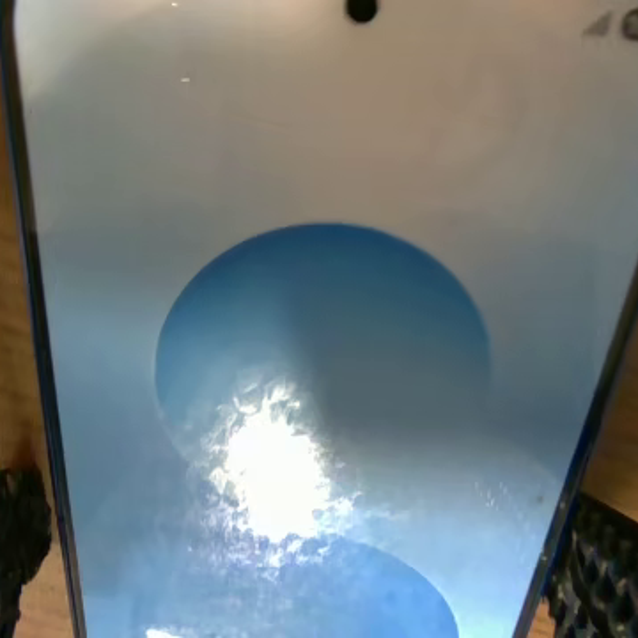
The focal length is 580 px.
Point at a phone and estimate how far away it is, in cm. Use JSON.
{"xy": [350, 186], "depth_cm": 7.0}
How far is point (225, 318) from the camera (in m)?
0.077
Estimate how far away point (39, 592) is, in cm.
10.4
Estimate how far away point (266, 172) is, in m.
0.069
